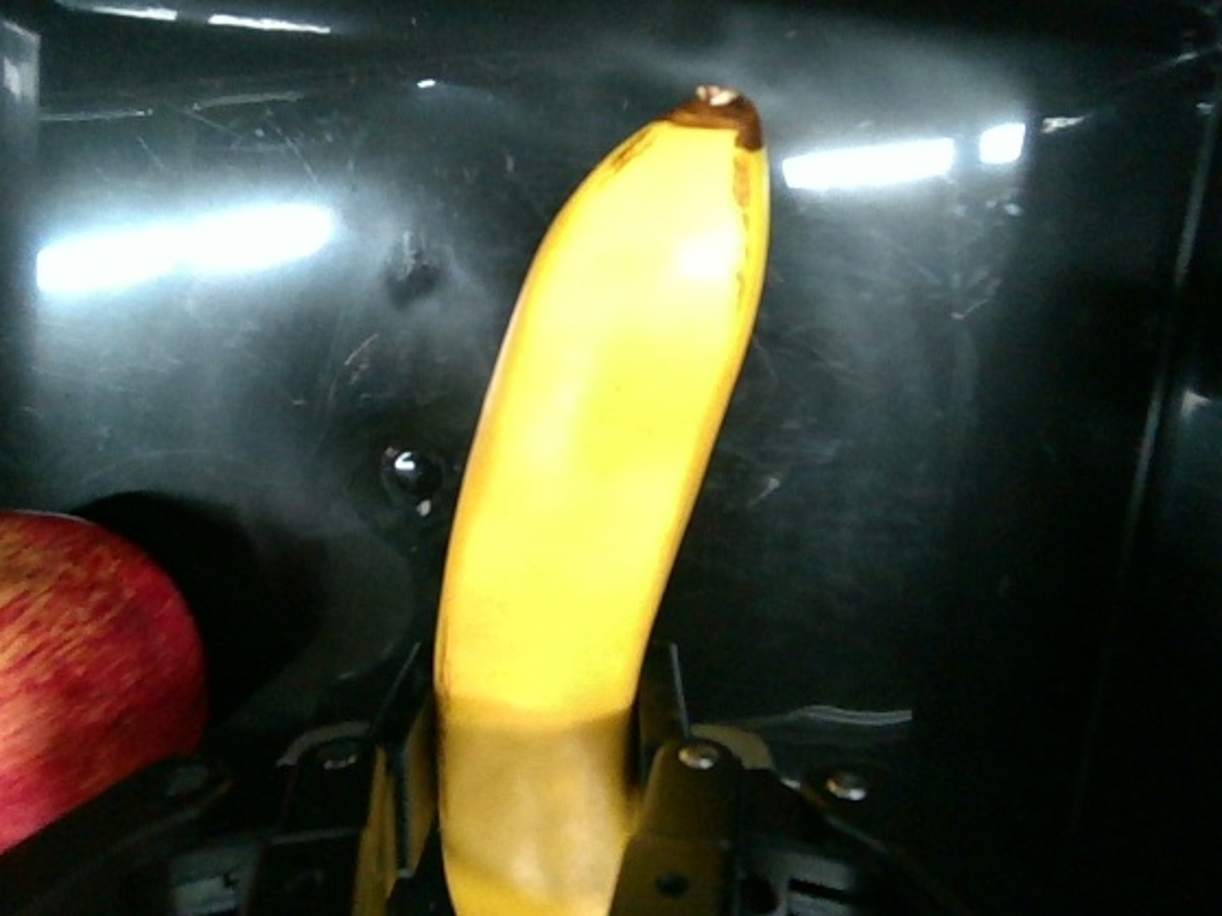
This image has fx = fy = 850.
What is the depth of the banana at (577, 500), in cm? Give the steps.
Actual span ≈ 3.4 cm
Endpoints: (466, 474), (685, 526)
Span in pixels = √((685 - 466)² + (526 - 474)²) = 225 px
Depth = focal length · actual span / span in pixels = 850 · 3.4 / 225 = 12.8 cm
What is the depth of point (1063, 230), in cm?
16.4
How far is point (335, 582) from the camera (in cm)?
18.2
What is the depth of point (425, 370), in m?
0.17
